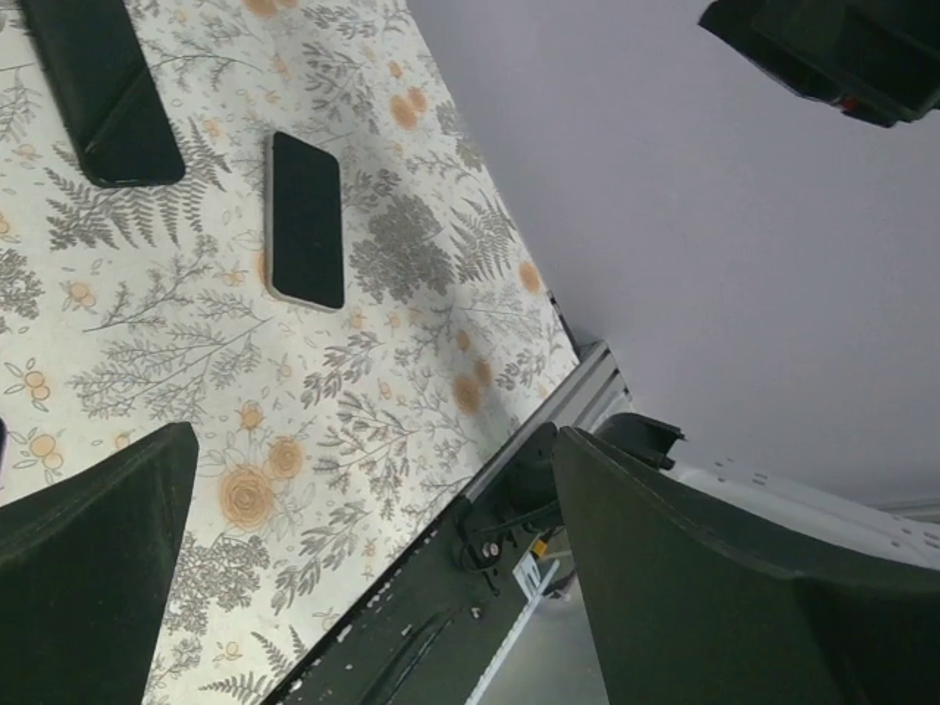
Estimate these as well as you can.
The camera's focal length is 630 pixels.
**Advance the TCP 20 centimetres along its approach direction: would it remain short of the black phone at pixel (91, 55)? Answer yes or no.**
yes

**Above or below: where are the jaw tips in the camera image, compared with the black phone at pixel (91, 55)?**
below

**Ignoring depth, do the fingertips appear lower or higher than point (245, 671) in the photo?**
higher

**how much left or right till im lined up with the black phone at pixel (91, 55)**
left 195 millimetres

